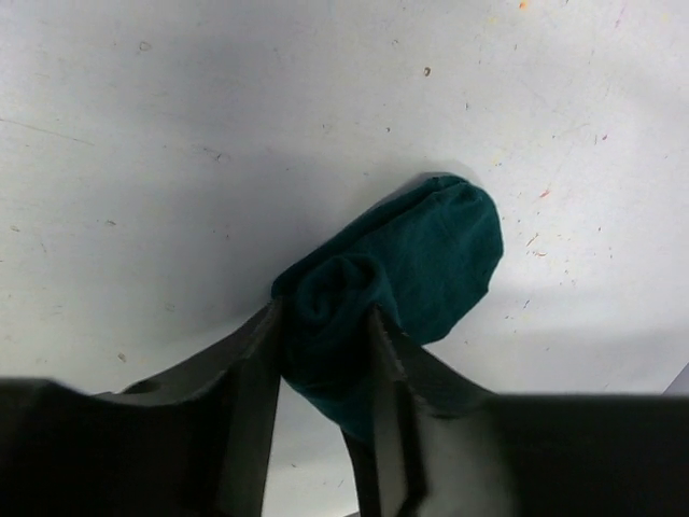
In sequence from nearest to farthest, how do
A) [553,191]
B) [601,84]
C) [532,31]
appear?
[532,31], [601,84], [553,191]

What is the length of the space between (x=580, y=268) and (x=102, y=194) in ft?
0.885

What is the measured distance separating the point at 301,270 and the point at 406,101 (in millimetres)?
70

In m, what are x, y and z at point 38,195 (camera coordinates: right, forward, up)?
(-0.079, 0.108, 0.017)

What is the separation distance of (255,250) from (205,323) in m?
0.034

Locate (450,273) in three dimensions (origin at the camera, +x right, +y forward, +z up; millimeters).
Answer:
(47, 184, -5)

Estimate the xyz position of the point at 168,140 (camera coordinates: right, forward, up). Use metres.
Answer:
(-0.048, 0.115, 0.033)

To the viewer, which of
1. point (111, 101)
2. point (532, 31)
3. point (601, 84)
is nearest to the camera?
point (111, 101)

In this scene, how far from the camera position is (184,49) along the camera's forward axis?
4.18 inches

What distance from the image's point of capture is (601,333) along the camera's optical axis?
1.139ft

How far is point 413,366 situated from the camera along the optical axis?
8.9 centimetres

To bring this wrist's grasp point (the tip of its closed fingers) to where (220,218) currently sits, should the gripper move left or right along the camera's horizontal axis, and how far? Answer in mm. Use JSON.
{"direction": "left", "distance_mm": 33}

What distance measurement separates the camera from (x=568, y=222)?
234mm

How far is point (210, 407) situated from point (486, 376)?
0.832 ft

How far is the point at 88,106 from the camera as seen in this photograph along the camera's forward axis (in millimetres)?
103

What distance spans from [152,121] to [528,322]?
248 millimetres

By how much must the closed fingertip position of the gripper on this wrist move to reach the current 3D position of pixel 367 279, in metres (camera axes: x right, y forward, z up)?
(0.015, 0.002, 0.011)

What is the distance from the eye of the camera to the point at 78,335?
0.434 ft

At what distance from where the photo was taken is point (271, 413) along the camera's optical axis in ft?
0.407

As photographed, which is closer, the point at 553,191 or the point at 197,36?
the point at 197,36

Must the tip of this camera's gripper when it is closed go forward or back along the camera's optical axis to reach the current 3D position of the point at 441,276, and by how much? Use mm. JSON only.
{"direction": "forward", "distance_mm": 33}

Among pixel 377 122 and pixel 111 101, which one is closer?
pixel 111 101

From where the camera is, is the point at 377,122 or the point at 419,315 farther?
the point at 419,315

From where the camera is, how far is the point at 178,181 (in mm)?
122

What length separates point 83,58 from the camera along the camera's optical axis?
0.098 metres

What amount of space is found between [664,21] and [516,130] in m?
0.087

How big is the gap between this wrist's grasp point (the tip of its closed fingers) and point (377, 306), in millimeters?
20
